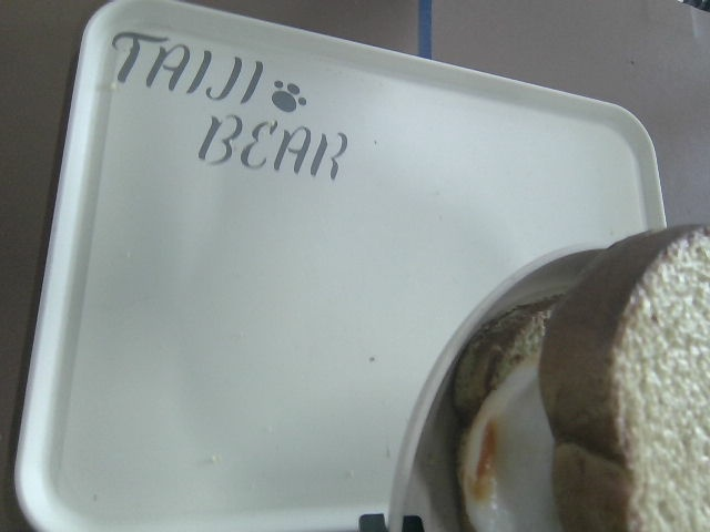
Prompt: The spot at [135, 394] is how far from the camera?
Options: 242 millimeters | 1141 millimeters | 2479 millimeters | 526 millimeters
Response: 242 millimeters

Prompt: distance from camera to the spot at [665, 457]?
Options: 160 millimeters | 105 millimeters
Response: 105 millimeters

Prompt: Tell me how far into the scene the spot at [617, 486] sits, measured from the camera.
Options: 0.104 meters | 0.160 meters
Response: 0.104 meters

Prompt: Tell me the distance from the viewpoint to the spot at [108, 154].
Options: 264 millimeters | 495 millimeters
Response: 264 millimeters

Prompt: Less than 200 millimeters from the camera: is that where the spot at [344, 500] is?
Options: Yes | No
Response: No

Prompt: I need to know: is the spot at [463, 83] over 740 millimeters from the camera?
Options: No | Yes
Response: No

